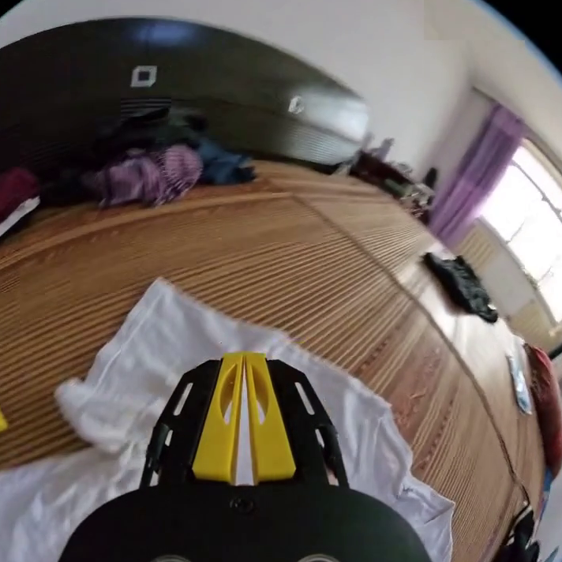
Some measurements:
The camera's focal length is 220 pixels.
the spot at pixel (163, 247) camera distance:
40 cm
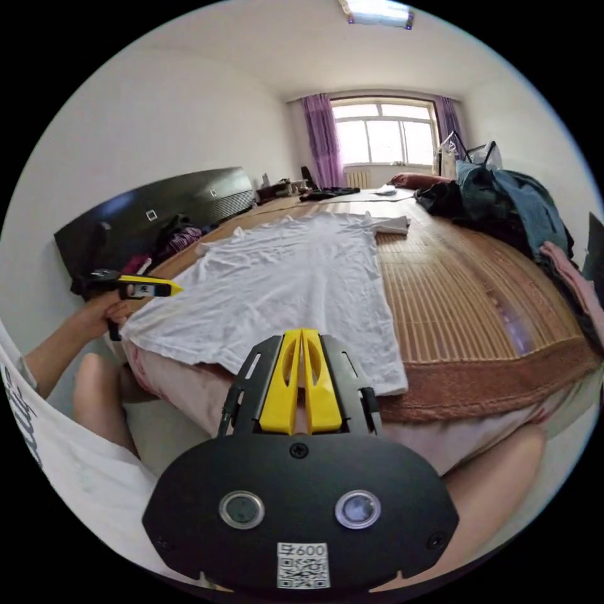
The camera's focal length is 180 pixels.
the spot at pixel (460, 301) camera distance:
27 cm
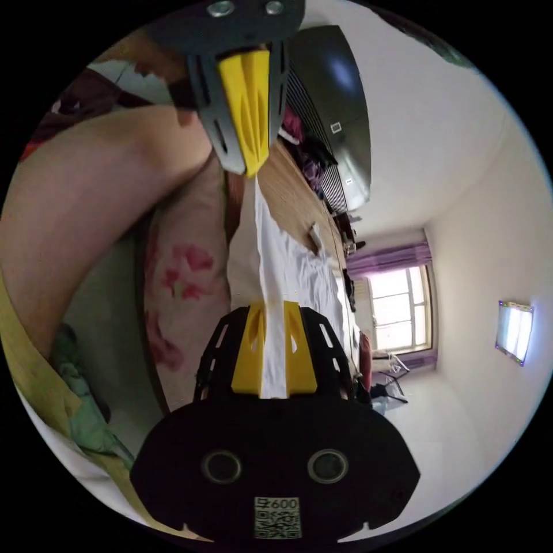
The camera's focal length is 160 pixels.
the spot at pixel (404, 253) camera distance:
379 cm
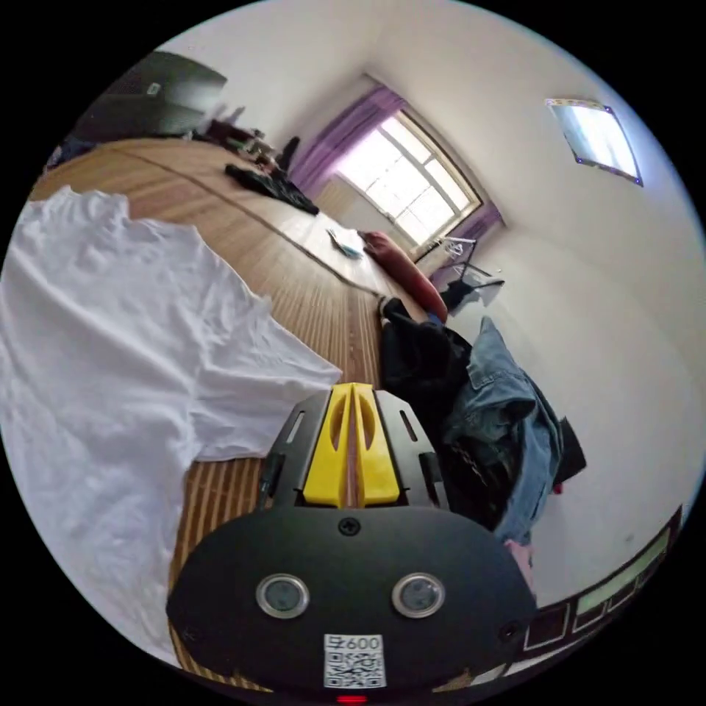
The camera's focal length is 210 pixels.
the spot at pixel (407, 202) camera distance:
344 cm
